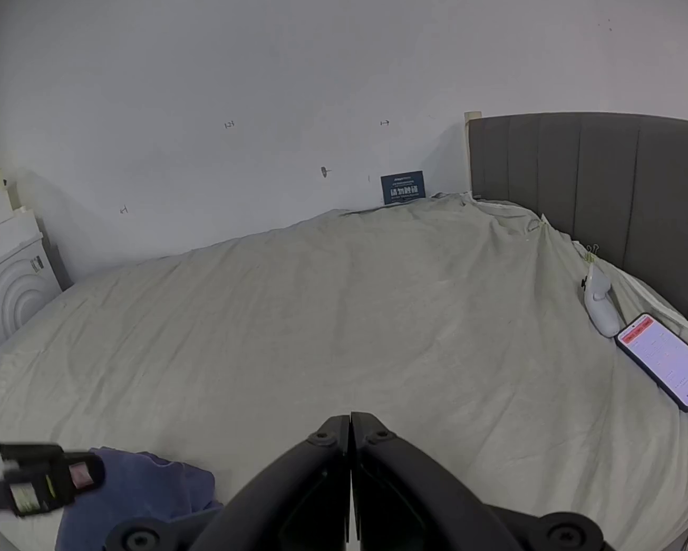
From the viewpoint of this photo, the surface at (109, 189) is 113 cm away.
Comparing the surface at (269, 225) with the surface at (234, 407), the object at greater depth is the surface at (269, 225).
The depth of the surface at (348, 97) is 105 cm.
